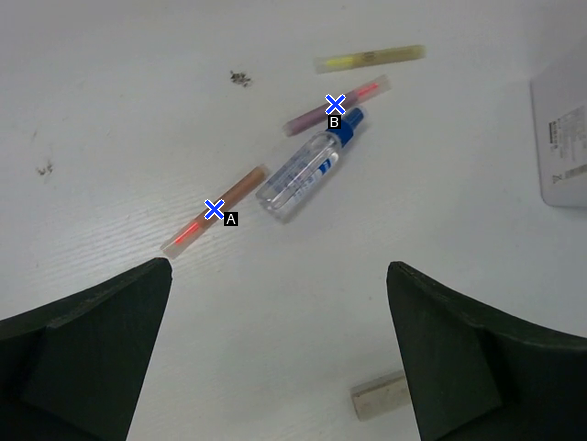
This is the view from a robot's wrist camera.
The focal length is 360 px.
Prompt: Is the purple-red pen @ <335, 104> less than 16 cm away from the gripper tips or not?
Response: no

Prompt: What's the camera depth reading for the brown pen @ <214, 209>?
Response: 32.0 cm

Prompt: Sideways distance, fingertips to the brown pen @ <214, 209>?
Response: left: 6.2 cm

